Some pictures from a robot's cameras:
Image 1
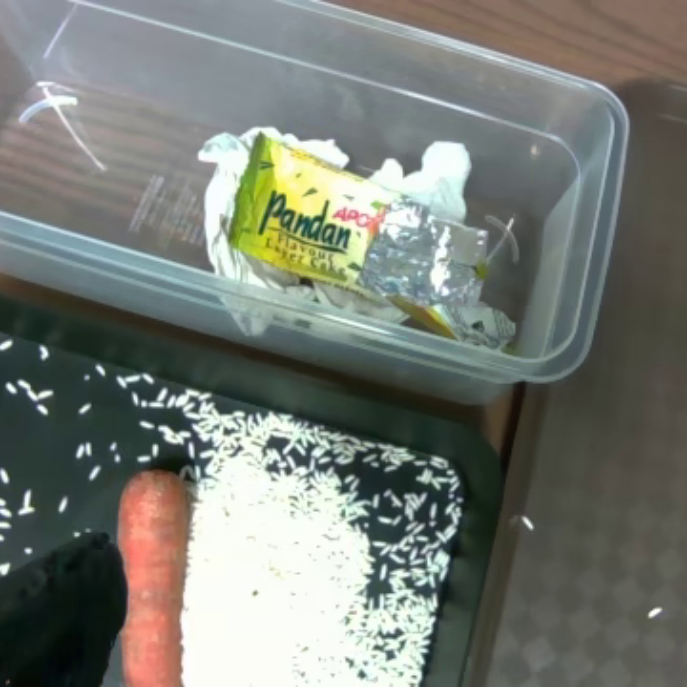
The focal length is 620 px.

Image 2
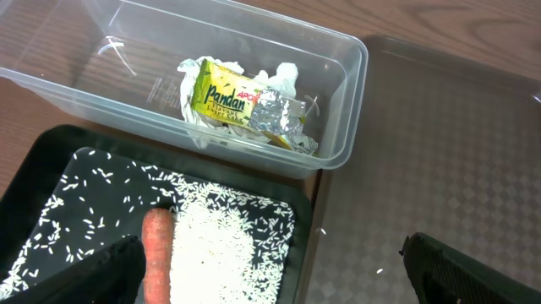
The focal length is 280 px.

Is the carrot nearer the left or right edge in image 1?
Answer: Left
